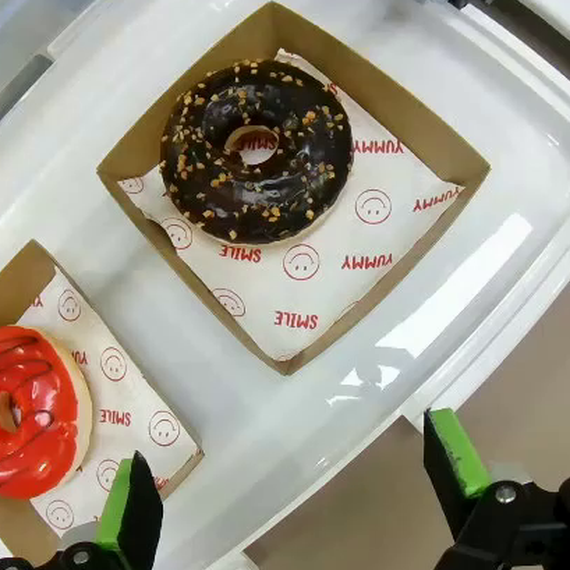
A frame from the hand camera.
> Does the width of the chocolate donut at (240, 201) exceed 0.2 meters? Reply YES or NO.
NO.
